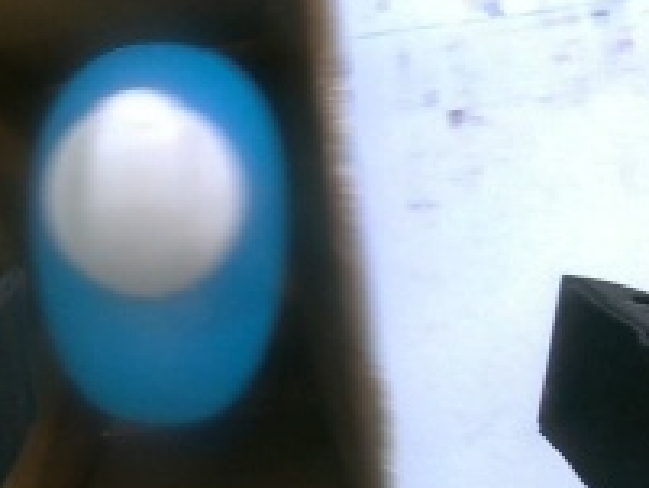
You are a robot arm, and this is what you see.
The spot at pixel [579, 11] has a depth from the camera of 0.328m.
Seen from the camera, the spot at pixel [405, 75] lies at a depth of 0.319m.
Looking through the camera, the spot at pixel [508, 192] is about 0.326m away.
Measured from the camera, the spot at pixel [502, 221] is 0.326m away.
